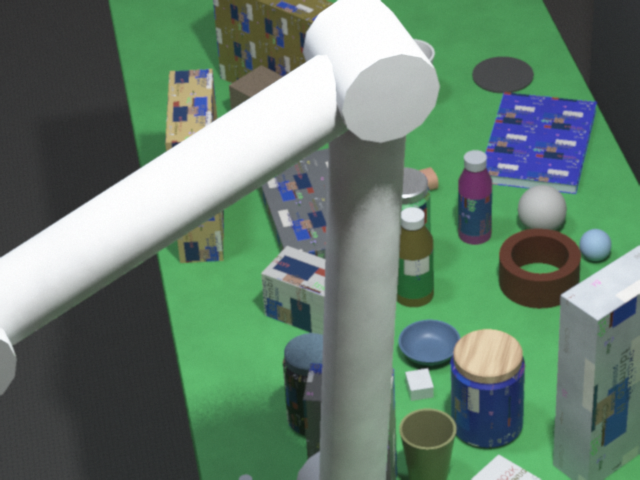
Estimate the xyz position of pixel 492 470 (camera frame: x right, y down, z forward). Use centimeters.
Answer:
(19.8, 26.4, 216.9)

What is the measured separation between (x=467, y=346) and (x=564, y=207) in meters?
0.391

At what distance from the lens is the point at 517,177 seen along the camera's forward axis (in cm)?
266.9

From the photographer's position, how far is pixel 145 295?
368.0 cm

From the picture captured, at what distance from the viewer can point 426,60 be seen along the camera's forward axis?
1.691 meters

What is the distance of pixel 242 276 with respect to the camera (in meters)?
2.558

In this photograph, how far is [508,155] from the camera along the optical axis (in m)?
2.709

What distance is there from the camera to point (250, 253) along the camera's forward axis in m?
2.594

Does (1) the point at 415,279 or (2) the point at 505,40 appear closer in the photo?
(1) the point at 415,279

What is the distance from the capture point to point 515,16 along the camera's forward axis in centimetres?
301.5

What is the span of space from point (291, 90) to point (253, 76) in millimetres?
1117

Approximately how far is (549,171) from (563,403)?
1.871 feet

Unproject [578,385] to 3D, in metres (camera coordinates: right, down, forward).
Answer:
(0.293, 0.165, 2.143)

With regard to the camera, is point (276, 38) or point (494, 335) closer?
point (494, 335)

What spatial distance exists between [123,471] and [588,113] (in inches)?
42.99

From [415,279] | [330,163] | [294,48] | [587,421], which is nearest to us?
[330,163]

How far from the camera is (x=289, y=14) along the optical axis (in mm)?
2733
